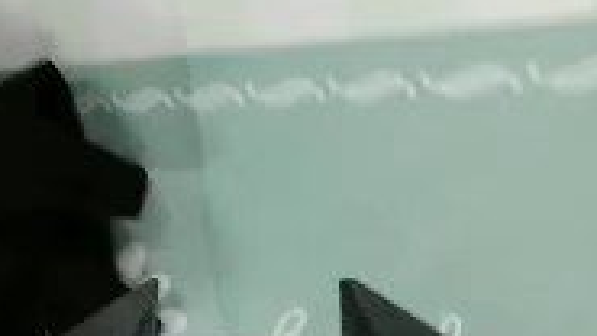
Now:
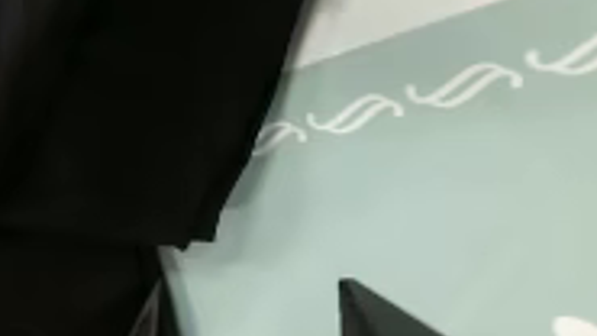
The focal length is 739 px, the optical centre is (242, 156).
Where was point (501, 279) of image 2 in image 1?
out of view
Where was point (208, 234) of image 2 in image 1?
moved
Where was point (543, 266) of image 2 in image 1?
out of view
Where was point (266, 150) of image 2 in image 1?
moved
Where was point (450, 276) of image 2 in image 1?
out of view
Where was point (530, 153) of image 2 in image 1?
out of view
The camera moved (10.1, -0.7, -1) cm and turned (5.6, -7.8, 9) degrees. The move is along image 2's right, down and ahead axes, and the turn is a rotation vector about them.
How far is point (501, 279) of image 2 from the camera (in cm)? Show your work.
Same point in image 1: out of view, so can't triangulate
Depth ≈ 21.7 cm
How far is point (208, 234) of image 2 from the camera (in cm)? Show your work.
Same point in image 1: it moved, so can't triangulate
Depth ≈ 26.4 cm
